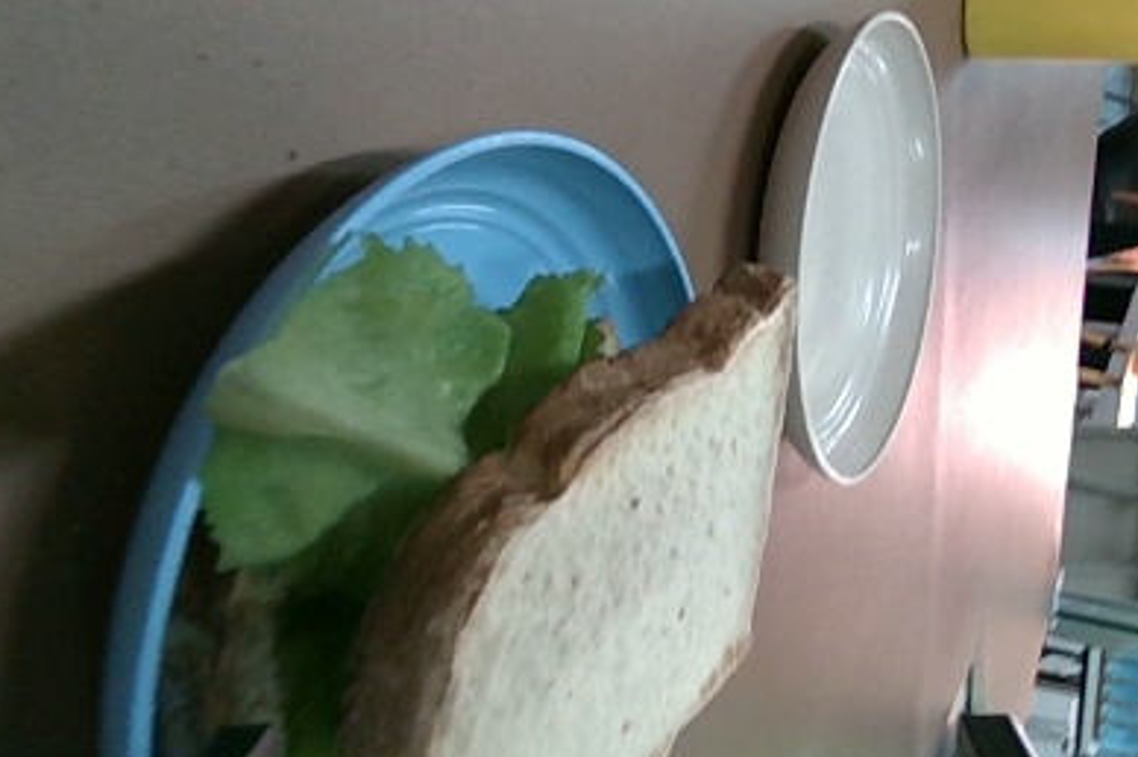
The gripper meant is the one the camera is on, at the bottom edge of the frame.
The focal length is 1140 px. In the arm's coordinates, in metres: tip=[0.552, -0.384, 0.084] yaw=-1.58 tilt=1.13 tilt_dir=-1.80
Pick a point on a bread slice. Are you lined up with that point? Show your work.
Bread slice: pixel (561, 611)
Going straight down, the gripper lands at: (521, 713)
Error right in the picture ≈ 0.011 m
Error up in the picture ≈ 0.011 m
Picture right, in the arm's axes = (cos(yaw), sin(yaw)) = (cos(-1.58), sin(-1.58)) = (-0.009, -1.000)
Picture up, in the arm's axes = (-sin(yaw), cos(yaw)) = (1.000, -0.009)
Move = error right × picture right + error up × picture up = 0.011 × (-0.009, -1.000) + 0.011 × (1.000, -0.009) = (0.011, -0.011) m
Target = tip + move = (0.552, -0.384) + (0.011, -0.011) = (0.563, -0.395) m
Distance to move = √(0.011² + (-0.011)²) = 0.016 m
Lined up (within 0.02 m)? 0.016 < 0.02, so yes
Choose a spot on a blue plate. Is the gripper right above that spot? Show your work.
Blue plate: pixel (517, 206)
Going straight down, the gripper lands at: (521, 713)
Error right in the picture ≈ 0.101 m
Error up in the picture ≈ 0.055 m
Picture right, in the arm's axes = (cos(yaw), sin(yaw)) = (cos(-1.58), sin(-1.58)) = (-0.009, -1.000)
Picture up, in the arm's axes = (-sin(yaw), cos(yaw)) = (1.000, -0.009)
Move = error right × picture right + error up × picture up = 0.101 × (-0.009, -1.000) + 0.055 × (1.000, -0.009) = (0.054, -0.101) m
Target = tip + move = (0.552, -0.384) + (0.054, -0.101) = (0.606, -0.485) m
Distance to move = √(0.054² + (-0.101)²) = 0.115 m
Lined up (within 0.02 m)? 0.115 ≥ 0.02, so no
